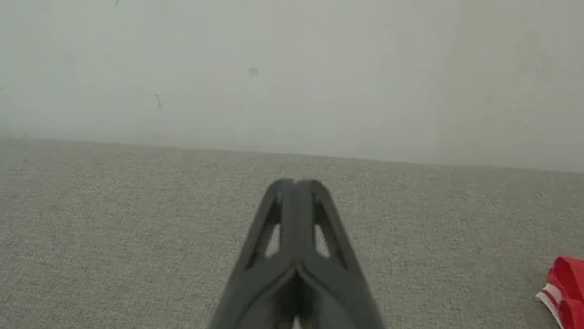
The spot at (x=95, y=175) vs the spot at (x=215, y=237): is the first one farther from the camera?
yes
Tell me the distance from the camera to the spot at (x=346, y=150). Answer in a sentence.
Seen from the camera, the spot at (x=346, y=150) lies at a depth of 62.0 cm.
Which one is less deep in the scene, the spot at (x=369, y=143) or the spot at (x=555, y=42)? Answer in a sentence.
The spot at (x=369, y=143) and the spot at (x=555, y=42) differ in depth, and the closer of them is the spot at (x=555, y=42).
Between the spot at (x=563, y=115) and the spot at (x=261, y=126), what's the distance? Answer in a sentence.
As the crow flies, the spot at (x=563, y=115) to the spot at (x=261, y=126) is 35.4 cm.
